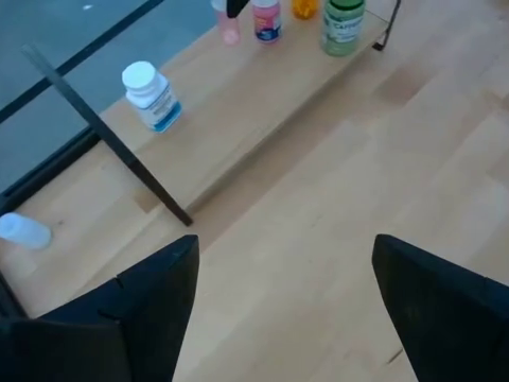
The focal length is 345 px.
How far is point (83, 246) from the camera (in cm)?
45.8
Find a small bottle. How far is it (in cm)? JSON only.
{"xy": [20, 230], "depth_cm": 41.5}
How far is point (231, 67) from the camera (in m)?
0.488
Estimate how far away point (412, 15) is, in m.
0.555
